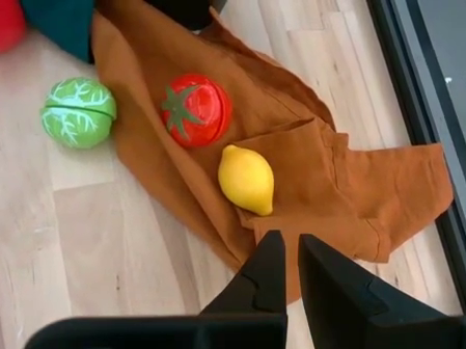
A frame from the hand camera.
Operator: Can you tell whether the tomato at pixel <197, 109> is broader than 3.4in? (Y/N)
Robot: N
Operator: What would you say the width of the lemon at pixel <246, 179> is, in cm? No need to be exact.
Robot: 4cm
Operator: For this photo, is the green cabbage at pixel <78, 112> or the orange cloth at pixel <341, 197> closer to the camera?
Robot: the green cabbage
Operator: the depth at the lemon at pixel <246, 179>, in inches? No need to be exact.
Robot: 10in
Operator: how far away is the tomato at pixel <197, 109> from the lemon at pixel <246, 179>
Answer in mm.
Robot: 63mm
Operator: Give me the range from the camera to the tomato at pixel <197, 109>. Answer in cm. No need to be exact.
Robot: 24cm
